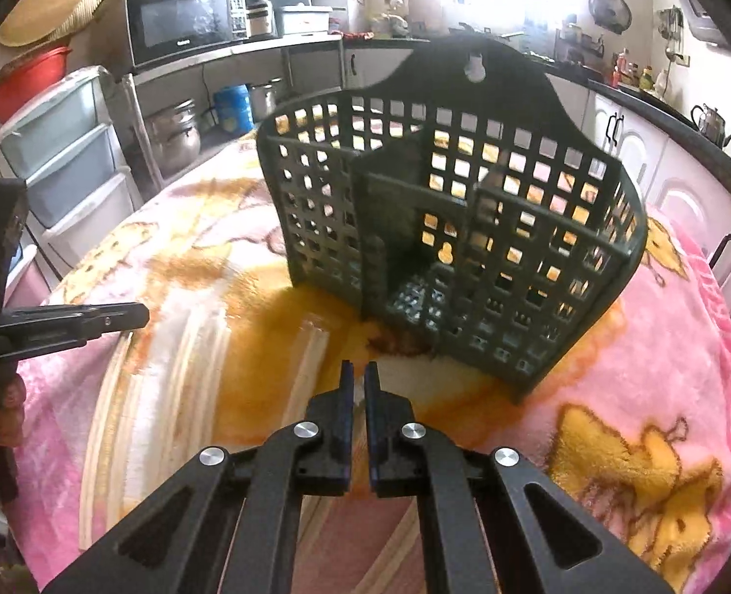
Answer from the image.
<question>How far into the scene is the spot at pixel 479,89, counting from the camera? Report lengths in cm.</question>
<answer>12.1 cm.</answer>
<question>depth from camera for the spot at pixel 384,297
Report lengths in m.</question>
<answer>0.170 m.</answer>
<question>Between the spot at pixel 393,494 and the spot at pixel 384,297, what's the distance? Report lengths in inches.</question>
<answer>4.6 in.</answer>
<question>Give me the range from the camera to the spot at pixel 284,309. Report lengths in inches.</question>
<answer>7.6 in.</answer>
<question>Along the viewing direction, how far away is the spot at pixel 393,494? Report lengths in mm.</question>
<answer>66 mm.</answer>
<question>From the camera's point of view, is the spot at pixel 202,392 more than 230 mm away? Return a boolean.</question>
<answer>False</answer>
